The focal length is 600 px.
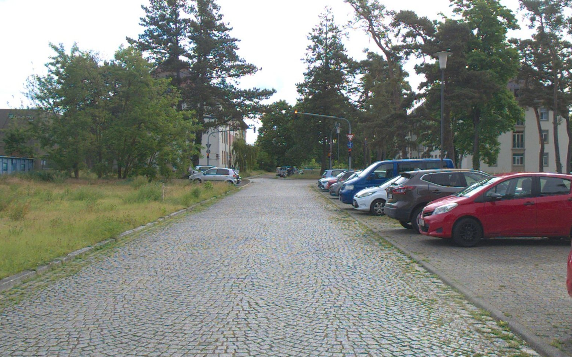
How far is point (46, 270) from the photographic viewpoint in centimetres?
934

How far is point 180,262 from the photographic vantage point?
9.94m

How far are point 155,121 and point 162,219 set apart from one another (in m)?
26.6

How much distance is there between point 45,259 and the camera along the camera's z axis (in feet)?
32.1

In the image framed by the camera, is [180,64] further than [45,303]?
Yes

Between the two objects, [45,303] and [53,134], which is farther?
[53,134]

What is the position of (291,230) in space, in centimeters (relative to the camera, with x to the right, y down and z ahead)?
(13, 123, 1478)

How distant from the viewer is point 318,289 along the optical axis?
7575mm

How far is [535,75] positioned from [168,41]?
48337 millimetres

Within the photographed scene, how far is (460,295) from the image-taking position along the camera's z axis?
7783 mm

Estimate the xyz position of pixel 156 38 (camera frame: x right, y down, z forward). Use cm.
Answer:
(-1355, -1390, 6233)

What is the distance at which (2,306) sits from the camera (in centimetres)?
721

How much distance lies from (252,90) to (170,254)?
59.3 m

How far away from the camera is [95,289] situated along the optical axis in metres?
7.73

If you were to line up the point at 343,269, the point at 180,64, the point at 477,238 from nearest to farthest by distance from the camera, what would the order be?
the point at 343,269 < the point at 477,238 < the point at 180,64

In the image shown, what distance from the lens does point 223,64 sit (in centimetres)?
6936

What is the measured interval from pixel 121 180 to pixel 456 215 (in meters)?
34.7

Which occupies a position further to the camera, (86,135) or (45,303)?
(86,135)

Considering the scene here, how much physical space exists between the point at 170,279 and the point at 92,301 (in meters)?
1.39

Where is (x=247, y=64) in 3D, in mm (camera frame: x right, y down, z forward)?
(-4647, -13123, 71754)

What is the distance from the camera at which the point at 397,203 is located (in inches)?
612

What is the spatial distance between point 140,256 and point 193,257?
1001mm

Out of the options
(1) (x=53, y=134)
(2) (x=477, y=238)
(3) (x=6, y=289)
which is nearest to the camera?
(3) (x=6, y=289)
